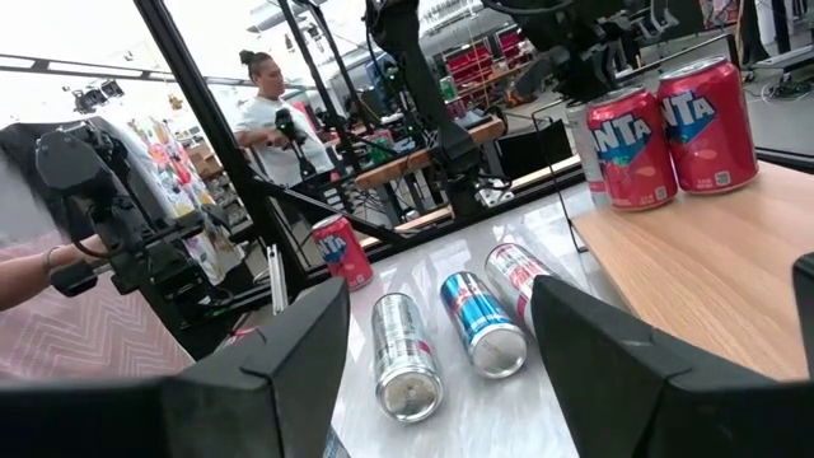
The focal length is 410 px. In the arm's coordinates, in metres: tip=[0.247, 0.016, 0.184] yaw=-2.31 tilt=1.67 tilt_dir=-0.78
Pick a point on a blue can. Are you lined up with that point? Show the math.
Blue can: at (492, 337)
Spot straight below the gripper: below the image
Error right in the image ≈ 0.008 m
Error up in the image ≈ 0.213 m
Image right, in the arm's axes = (cos(yaw), sin(yaw)) = (cos(-2.31), sin(-2.31)) = (-0.674, -0.739)
Image up, in the arm's axes = (-sin(yaw), cos(yaw)) = (0.739, -0.674)
Move = error right * image right + error up * image up = 0.008 * (-0.674, -0.739) + 0.213 * (0.739, -0.674) = (0.152, -0.149) m
Target = tip + move = (0.247, 0.016) + (0.152, -0.149) = (0.399, -0.133) m
Distance to move = sqrt(0.152^2 + (-0.149)^2) = 0.213 m
Lined up (within 0.02 m)? 0.213 >= 0.02, so no
